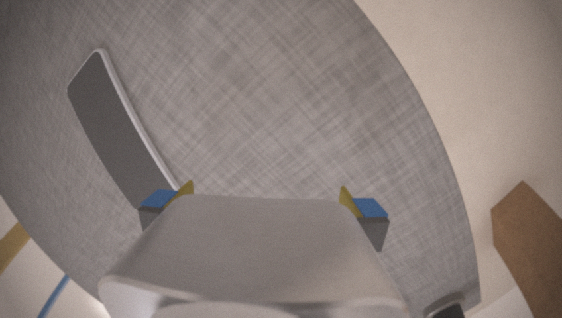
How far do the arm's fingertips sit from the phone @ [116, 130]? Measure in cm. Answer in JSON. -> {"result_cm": 14.1}
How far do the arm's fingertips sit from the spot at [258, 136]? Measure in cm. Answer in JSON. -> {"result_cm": 4.3}
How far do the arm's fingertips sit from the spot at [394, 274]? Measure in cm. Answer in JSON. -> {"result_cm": 21.3}
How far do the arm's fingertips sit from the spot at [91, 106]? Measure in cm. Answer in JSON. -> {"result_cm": 17.7}
